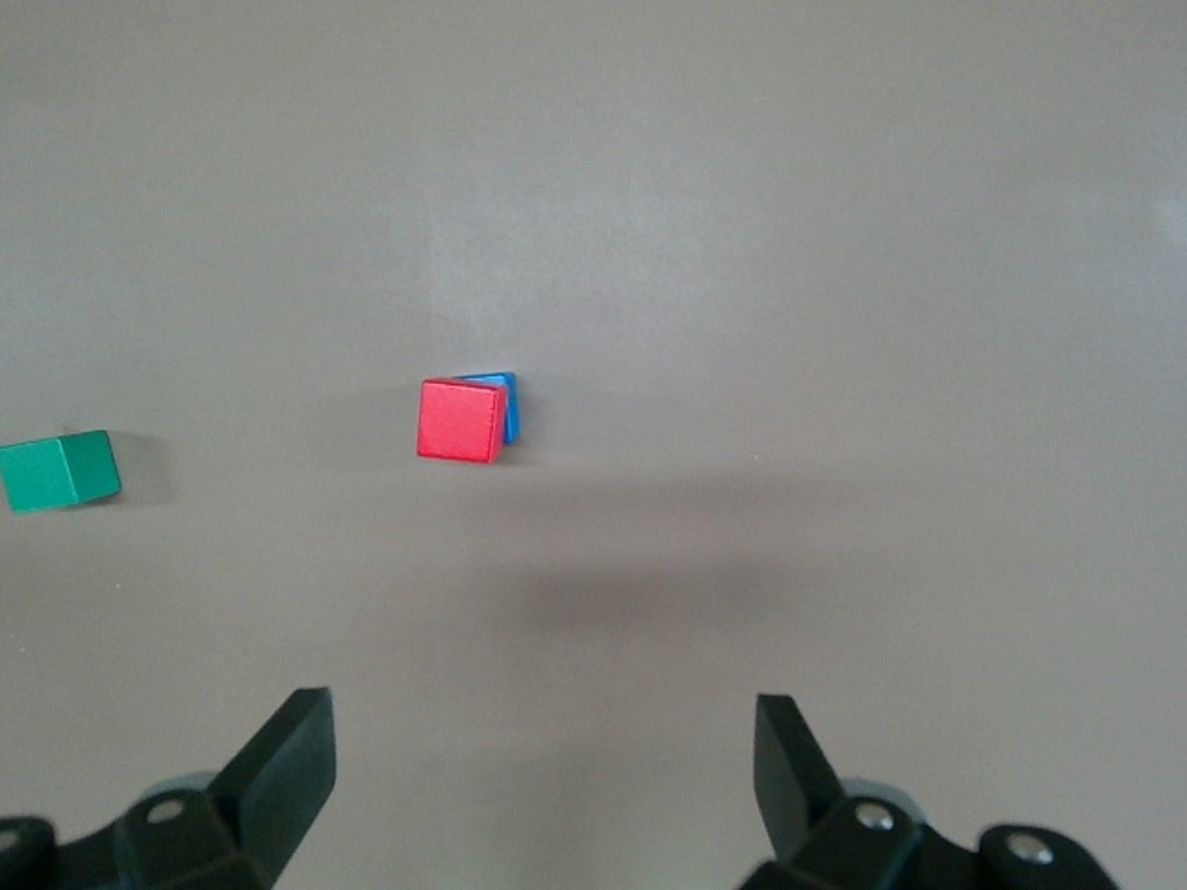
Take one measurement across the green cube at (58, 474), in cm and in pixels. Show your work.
True size ≈ 4.9 cm
Endpoints: (53, 437), (64, 505)
Size in pixels = sqrt((64 - 53)^2 + (505 - 437)^2) = 69 px
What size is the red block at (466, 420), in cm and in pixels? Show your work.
True size ≈ 5.2 cm
Endpoints: (420, 416), (503, 424)
Size in pixels = sqrt((503 - 420)^2 + (424 - 416)^2) = 83 px
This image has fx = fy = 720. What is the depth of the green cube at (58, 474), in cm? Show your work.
Depth = focal length * true size / size in pixels = 720 * 4.9 / 69 = 51.1 cm
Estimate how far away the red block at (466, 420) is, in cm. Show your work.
Depth = focal length * true size / size in pixels = 720 * 5.2 / 83 = 45.1 cm
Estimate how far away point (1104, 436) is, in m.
0.551
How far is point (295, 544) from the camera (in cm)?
56.5
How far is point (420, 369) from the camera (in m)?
0.547
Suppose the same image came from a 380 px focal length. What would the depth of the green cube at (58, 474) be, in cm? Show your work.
Depth = focal length * true size / size in pixels = 380 * 4.9 / 69 = 27.0 cm
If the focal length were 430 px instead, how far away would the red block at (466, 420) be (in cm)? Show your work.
Depth = focal length * true size / size in pixels = 430 * 5.2 / 83 = 26.9 cm
